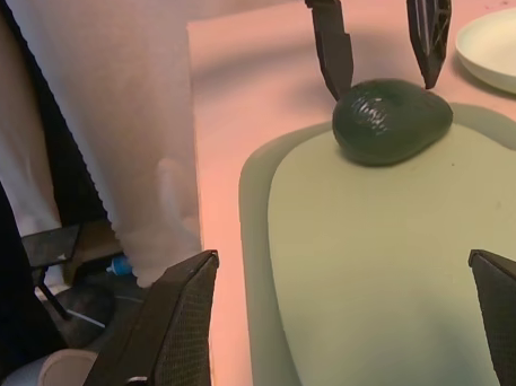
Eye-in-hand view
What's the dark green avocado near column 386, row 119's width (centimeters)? 5.7 cm
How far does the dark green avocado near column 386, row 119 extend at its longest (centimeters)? 8.5 cm
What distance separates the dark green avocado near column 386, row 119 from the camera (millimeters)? 292 mm
